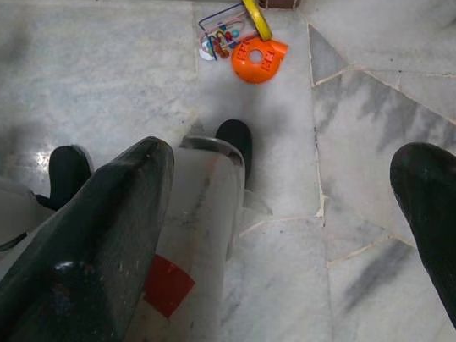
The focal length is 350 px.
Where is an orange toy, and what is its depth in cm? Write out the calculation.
Location: (254, 71)
Edge pixels: (235, 48), (277, 69)
Size in pixels = √((277 − 235)² + (69 − 48)²) = 47 px
Actual size ≈ 8.5 cm
Depth = focal length × actual size / size in pixels = 350 × 8.5 / 47 = 63.3 cm
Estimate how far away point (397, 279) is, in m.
0.65
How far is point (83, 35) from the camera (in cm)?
63.8
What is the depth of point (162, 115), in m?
0.64
